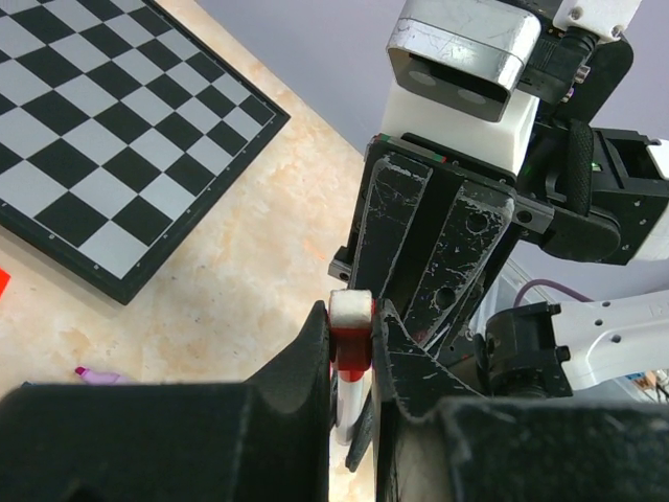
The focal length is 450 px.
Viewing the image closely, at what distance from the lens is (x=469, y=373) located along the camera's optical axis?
0.44 m

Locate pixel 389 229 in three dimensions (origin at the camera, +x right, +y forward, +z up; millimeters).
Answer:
(22, 179, 9)

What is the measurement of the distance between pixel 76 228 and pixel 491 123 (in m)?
0.30

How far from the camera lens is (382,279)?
0.608 ft

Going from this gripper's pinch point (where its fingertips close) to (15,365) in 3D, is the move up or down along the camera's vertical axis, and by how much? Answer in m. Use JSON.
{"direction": "down", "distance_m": 0.054}

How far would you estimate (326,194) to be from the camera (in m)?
0.56

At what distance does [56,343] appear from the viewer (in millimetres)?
313

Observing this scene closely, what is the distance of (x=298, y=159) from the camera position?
0.56m

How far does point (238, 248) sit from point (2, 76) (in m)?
0.23

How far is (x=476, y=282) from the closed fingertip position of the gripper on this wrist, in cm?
7.9

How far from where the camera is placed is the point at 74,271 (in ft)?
1.07

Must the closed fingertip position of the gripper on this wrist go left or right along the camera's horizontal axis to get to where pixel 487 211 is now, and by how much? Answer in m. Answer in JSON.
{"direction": "right", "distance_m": 0.049}

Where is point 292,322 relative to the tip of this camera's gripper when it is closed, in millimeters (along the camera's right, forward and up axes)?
(-47, 284, -49)

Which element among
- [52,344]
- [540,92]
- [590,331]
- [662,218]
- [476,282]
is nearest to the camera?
[540,92]

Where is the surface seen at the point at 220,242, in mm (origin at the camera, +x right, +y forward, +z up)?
(-107, 430, 8)

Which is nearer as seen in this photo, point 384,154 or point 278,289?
point 384,154

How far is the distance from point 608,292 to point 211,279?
1.965ft

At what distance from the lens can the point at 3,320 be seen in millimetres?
302

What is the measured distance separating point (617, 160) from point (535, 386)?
213 mm

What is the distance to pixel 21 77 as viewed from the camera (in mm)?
372

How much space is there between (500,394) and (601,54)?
29.8cm

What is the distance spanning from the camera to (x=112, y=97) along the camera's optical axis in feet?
1.36

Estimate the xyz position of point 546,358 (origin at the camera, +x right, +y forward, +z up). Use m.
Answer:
(0.181, 0.376, -0.091)

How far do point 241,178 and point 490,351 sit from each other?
12.12 inches

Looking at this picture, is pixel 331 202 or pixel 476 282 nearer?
pixel 476 282

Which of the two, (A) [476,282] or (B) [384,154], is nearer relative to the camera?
(B) [384,154]

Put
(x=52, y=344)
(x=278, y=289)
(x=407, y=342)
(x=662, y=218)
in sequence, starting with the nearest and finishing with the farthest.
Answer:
(x=407, y=342) → (x=662, y=218) → (x=52, y=344) → (x=278, y=289)
